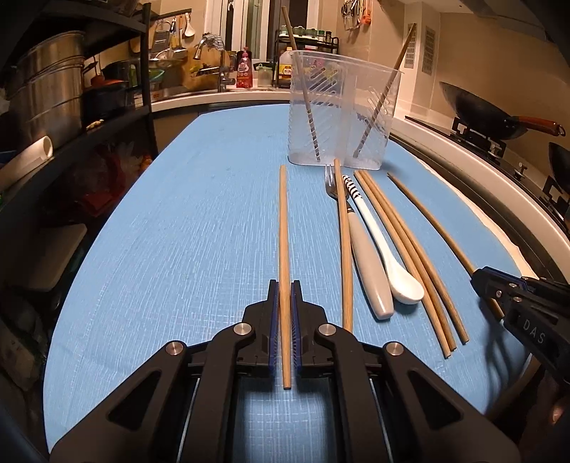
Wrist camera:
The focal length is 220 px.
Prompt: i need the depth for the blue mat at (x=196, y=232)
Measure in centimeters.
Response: Depth: 17.0 centimeters.

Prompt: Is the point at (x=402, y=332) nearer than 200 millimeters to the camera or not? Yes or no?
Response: yes

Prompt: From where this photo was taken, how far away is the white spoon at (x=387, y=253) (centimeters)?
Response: Approximately 15.3 centimeters.

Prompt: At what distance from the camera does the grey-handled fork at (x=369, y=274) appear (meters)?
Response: Approximately 0.133 meters.

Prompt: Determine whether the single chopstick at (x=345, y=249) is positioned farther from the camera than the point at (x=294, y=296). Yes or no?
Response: yes

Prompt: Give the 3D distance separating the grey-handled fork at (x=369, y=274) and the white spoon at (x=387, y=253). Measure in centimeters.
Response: Just about 3.2 centimeters.

